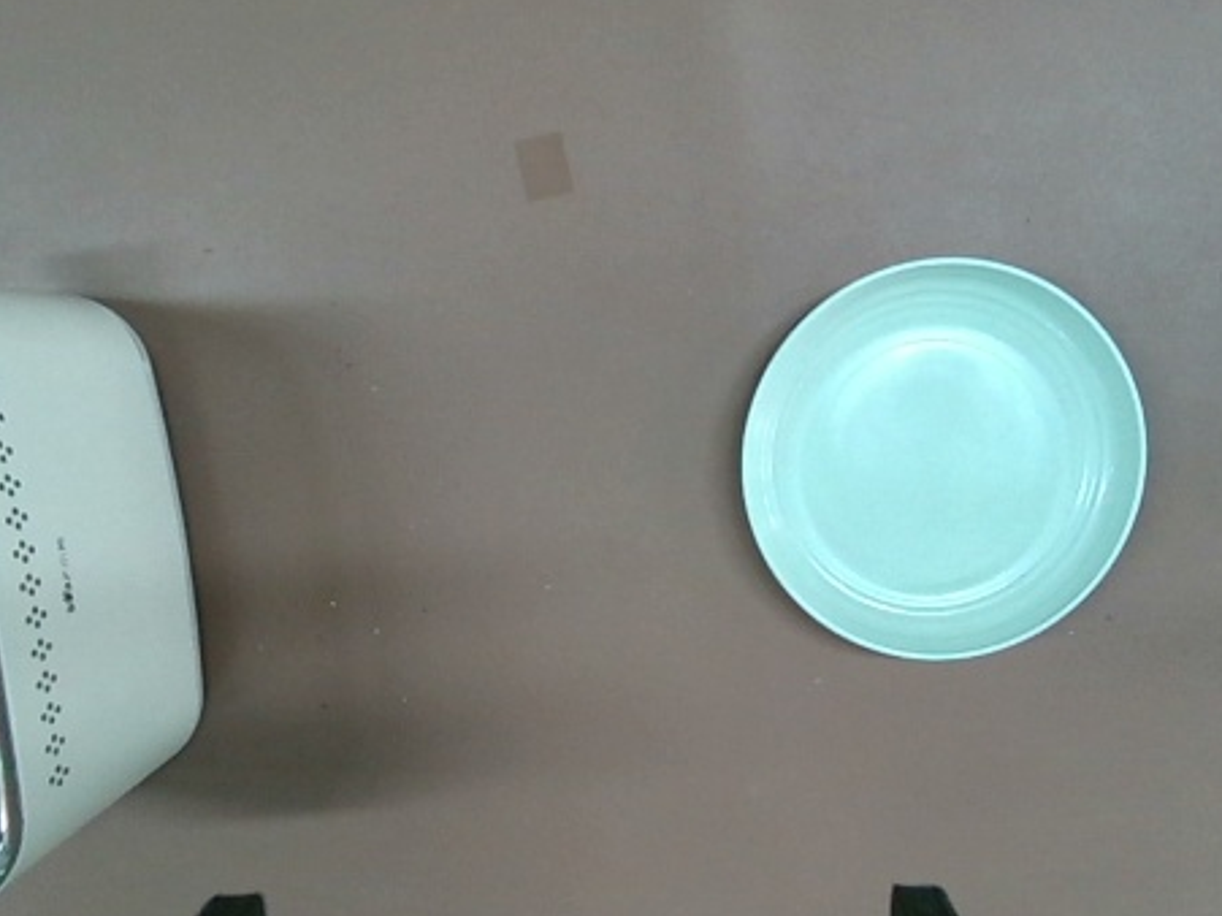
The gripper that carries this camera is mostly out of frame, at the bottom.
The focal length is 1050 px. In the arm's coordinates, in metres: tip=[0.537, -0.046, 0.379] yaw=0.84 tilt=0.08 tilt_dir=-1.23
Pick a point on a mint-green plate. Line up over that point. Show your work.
Mint-green plate: pixel (944, 448)
Where the gripper would land: (663, 515)
Error right in the picture ≈ 0.143 m
Error up in the picture ≈ 0.034 m
Picture right, in the arm's axes = (cos(yaw), sin(yaw)) = (cos(0.84), sin(0.84)) = (0.667, 0.745)
Picture up, in the arm's axes = (-sin(yaw), cos(yaw)) = (-0.745, 0.667)
Move = error right × picture right + error up × picture up = 0.143 × (0.667, 0.745) + 0.034 × (-0.745, 0.667) = (0.070, 0.129) m
New position = tip + move = (0.537, -0.046) + (0.070, 0.129) = (0.607, 0.083) m
Distance to move = √(0.070² + 0.129²) = 0.147 m
Already lined up (within 0.02 m)? 0.147 ≥ 0.02, so no
